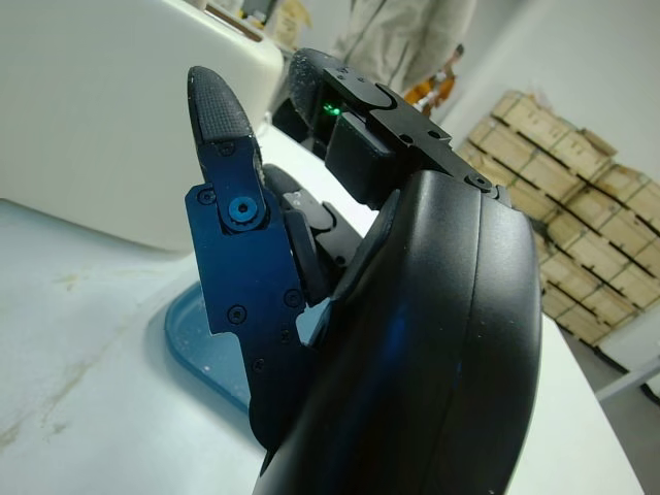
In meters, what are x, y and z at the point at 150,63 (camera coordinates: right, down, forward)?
(-0.087, -0.091, 0.157)

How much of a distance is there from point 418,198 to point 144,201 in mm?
192

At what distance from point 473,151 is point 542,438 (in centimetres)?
274.0

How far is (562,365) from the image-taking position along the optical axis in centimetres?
47.1

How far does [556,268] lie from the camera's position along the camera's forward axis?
2521 mm

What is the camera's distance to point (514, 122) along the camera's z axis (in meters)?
2.459

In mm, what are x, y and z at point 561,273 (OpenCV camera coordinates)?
(1980, 258, 2518)

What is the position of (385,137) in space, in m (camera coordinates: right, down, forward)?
(0.019, -0.030, 0.090)

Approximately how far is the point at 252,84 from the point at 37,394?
0.185 m

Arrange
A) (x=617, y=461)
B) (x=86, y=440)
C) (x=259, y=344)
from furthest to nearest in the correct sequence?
1. (x=617, y=461)
2. (x=86, y=440)
3. (x=259, y=344)

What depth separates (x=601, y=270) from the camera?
7.955 feet

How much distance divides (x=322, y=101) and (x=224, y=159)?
49 mm

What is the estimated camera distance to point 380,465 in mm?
46

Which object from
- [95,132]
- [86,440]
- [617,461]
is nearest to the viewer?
[86,440]

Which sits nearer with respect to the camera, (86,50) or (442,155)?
(442,155)

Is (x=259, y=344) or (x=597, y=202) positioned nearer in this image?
(x=259, y=344)

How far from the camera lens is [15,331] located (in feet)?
0.487

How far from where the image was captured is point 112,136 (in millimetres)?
175

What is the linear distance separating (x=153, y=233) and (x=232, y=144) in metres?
0.173

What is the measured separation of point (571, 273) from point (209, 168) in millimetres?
3203

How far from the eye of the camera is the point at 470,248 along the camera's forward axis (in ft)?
0.202

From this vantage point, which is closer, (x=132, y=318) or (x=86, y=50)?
(x=86, y=50)

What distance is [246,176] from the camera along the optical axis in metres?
0.074
